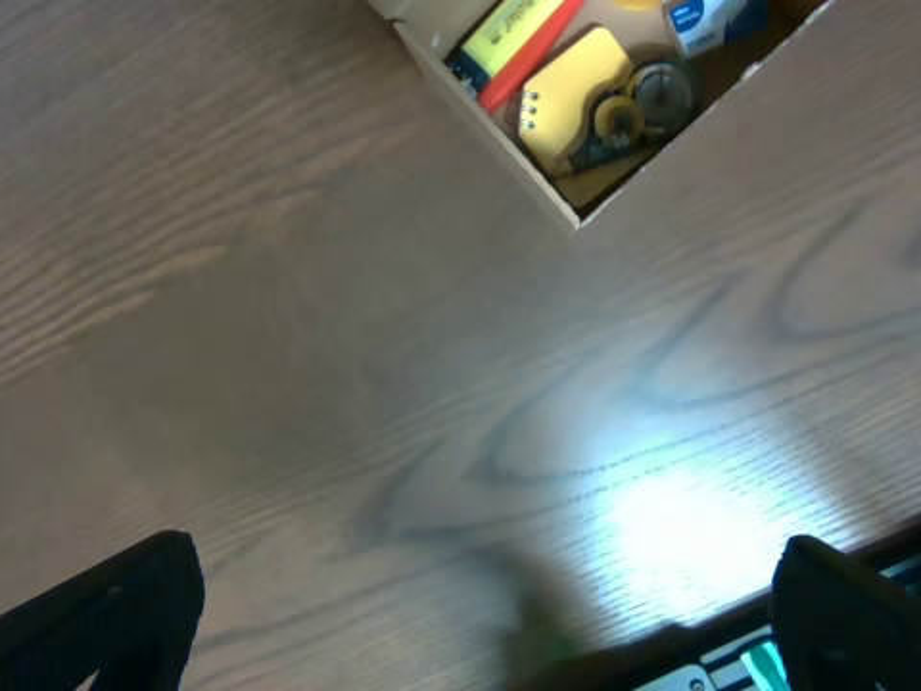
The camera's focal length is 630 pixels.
end effector tip to the box at column 720, row 64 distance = 14.6 inches.
gripper move to the yellow notepad at column 588, row 70 (L/R, U/D, F/B) = 2.5 inches right, 2.3 inches up and 13.3 inches forward.
